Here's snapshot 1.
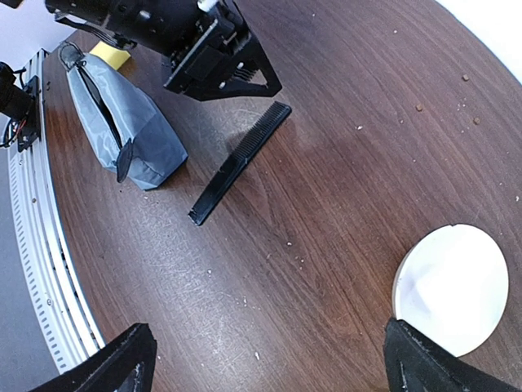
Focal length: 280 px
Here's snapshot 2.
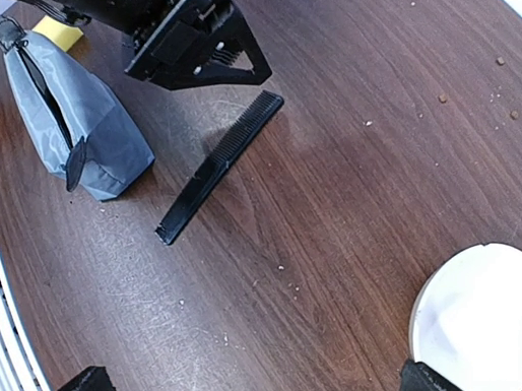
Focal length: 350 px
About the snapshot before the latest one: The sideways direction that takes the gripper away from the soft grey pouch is right.
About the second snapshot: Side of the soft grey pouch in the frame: left.
